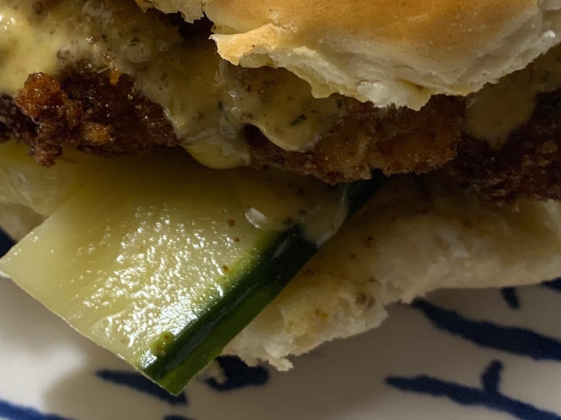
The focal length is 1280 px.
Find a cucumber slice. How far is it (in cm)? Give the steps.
Pixel: (174, 256)
Edges: (25, 290), (379, 184)
Size in the image = sqrt((379 - 25)^2 + (290 - 184)^2) = 370 px
Physical size: about 4.6 cm
Depth = focal length * physical size / size in the image = 1280 * 4.6 / 370 = 15.9 cm
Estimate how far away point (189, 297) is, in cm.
15.6
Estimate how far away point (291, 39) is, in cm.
13.3
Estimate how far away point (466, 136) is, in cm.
15.4
